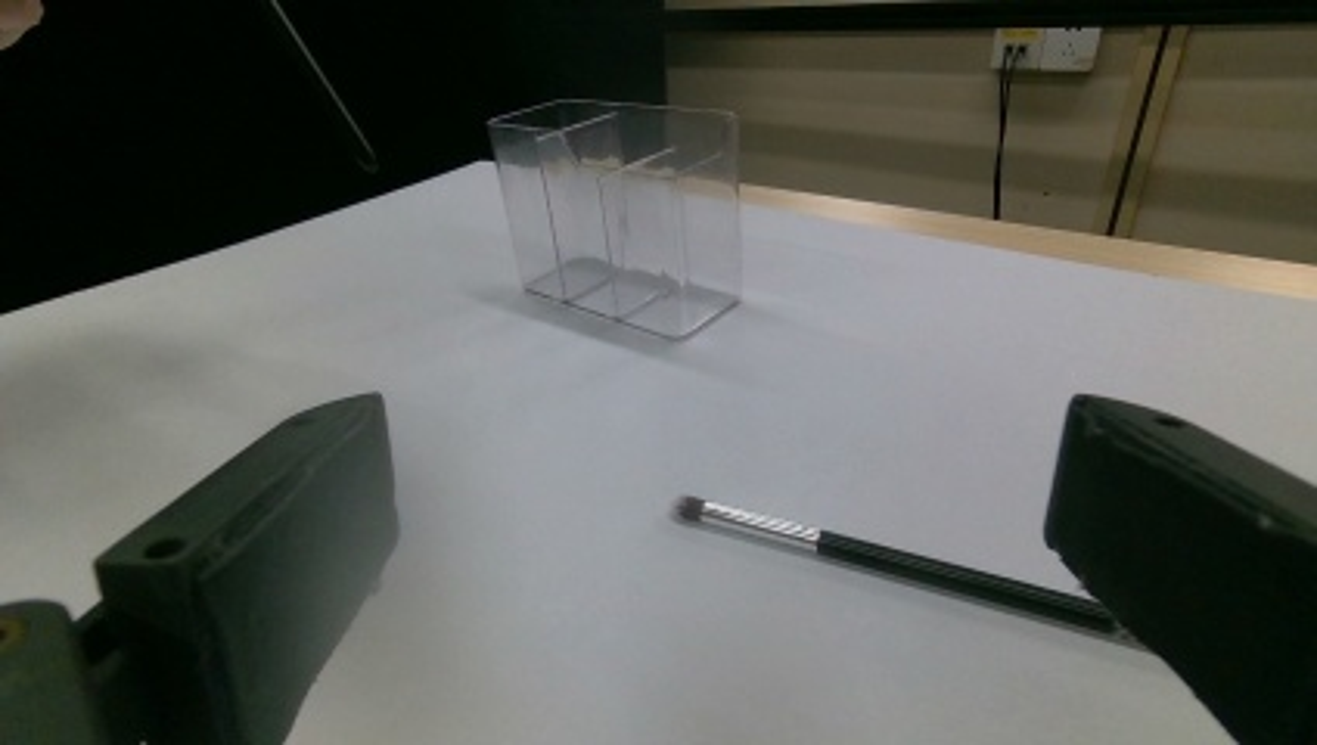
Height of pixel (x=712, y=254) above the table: 0.037 meters.
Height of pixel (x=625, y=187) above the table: 0.077 meters.
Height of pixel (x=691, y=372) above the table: 0.000 meters.
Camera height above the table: 0.170 meters.
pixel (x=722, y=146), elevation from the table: 0.087 meters.
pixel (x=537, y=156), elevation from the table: 0.085 meters.
